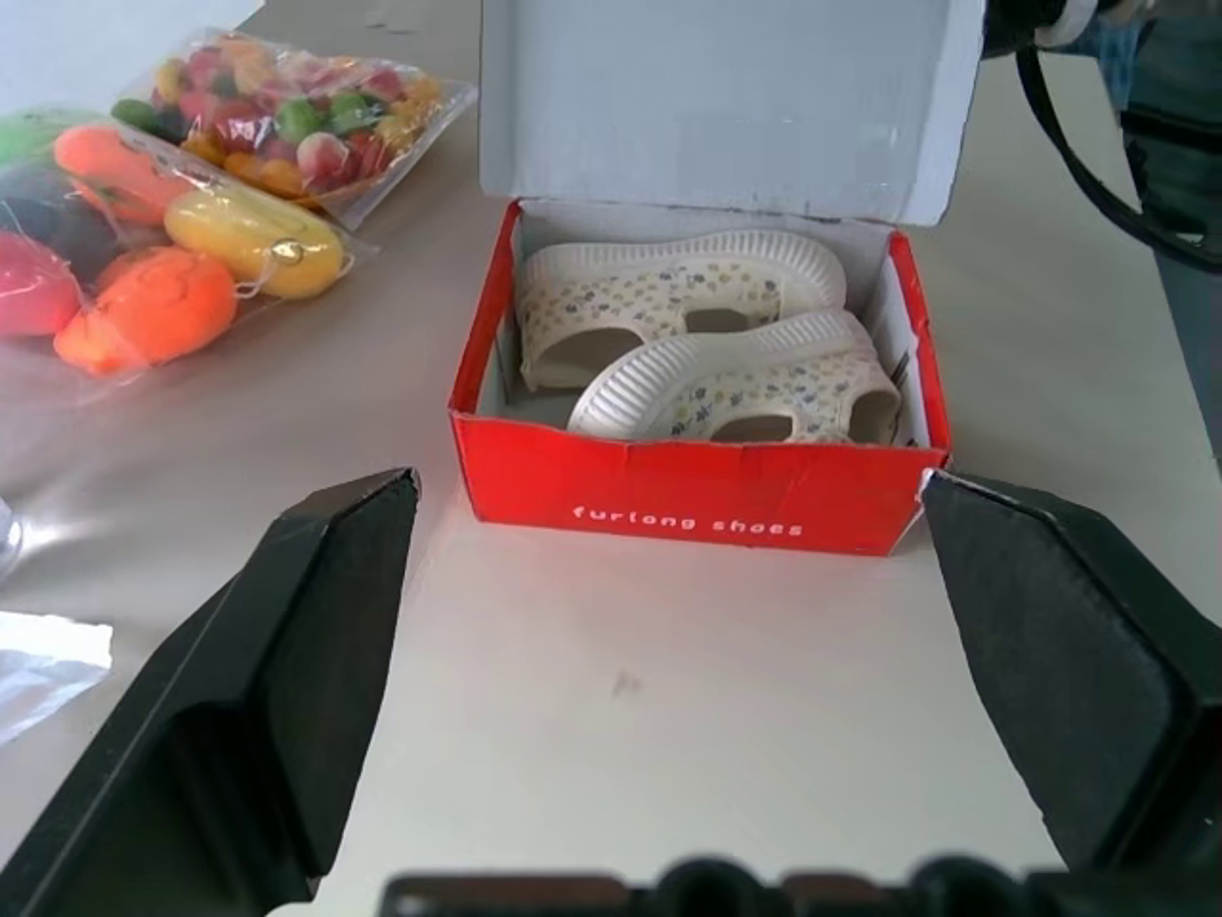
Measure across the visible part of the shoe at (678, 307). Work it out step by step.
Actual span ≈ 15.5 cm
Edge pixels: (519, 320), (845, 294)
Apparent span = √((845 - 519)² + (320 - 294)²) = 327 px
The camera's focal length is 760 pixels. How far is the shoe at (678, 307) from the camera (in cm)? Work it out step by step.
Depth = focal length × actual span / apparent span = 760 × 15.5 / 327 = 36.0 cm
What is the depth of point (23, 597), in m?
0.314
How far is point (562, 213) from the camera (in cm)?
37.8
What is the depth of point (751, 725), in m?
0.290
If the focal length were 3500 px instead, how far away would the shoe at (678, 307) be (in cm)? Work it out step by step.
Depth = focal length × actual span / apparent span = 3500 × 15.5 / 327 = 165.9 cm
